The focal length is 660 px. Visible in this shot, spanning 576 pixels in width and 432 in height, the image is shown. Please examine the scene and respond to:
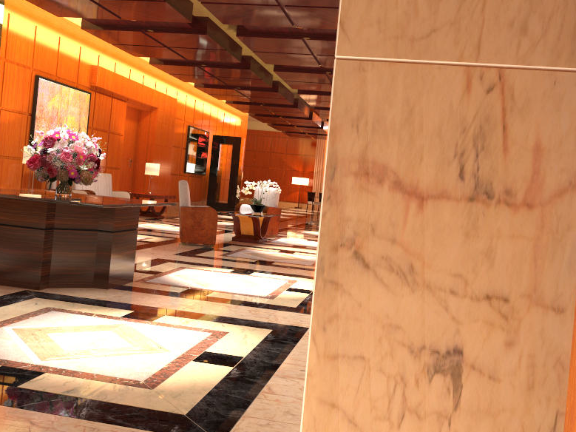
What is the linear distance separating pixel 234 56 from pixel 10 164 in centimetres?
433

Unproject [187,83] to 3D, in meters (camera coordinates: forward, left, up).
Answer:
(19.28, 2.99, 3.94)

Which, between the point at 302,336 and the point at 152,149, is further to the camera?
the point at 152,149

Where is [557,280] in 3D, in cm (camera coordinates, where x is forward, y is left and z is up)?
(84, -34, -8)

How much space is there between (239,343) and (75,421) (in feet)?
5.28

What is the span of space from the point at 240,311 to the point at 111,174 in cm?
988

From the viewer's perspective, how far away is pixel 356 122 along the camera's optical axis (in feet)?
2.89

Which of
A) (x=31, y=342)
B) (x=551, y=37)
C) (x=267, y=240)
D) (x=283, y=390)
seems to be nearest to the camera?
(x=551, y=37)

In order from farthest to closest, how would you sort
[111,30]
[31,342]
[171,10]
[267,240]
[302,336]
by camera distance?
1. [267,240]
2. [111,30]
3. [171,10]
4. [302,336]
5. [31,342]

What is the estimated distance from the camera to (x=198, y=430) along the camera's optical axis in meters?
2.68

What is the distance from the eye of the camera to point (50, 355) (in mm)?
3517

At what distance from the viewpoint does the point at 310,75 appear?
13097 millimetres

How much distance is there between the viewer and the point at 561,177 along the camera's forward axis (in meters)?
0.84

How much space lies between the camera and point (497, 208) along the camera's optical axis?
85 centimetres

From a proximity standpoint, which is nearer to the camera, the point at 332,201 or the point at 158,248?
the point at 332,201

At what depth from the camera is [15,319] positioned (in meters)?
4.22

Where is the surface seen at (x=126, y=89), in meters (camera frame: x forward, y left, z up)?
(14.92, 3.71, 2.90)

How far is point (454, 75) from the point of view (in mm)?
856

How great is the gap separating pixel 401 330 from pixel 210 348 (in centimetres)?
322

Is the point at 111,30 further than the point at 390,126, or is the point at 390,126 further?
the point at 111,30

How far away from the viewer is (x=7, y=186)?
1111 centimetres

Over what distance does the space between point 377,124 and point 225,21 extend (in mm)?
8809

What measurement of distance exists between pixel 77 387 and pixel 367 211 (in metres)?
2.55
